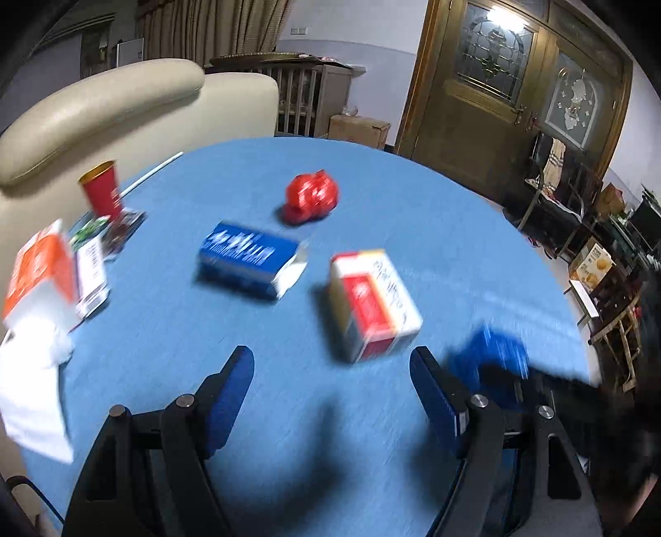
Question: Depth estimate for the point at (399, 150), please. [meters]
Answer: Approximately 2.16 m

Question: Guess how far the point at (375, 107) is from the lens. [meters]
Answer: Approximately 1.94 m

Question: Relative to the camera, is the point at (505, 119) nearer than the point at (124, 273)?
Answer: No

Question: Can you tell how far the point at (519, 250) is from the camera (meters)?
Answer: Approximately 0.36 m

